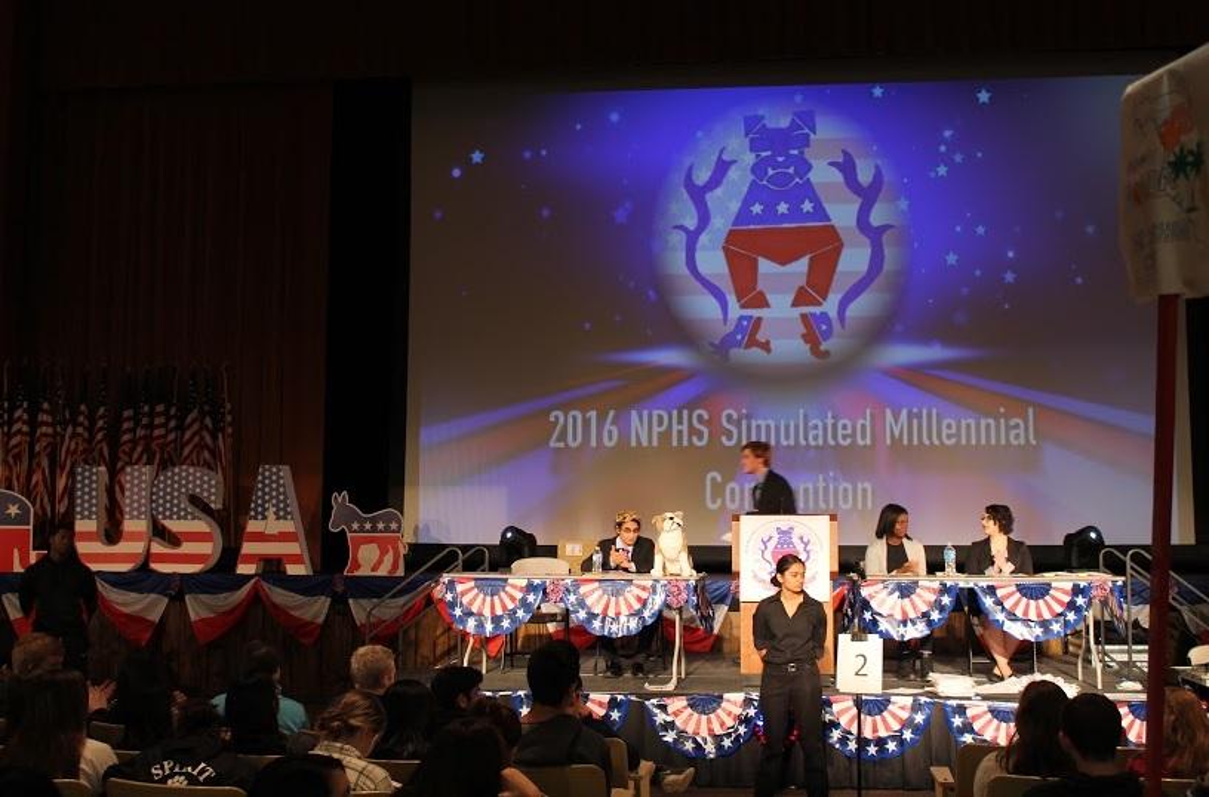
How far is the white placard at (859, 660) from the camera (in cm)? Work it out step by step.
Opposite edges: (862, 634), (861, 694)
Actual size ≈ 28.8 cm
Size in the image = √((862 − 861)² + (694 − 634)²) = 60 px
Focal length ≈ 1370 px
Depth = focal length × actual size / size in the image = 1370 × 28.8 / 60 = 657.6 cm
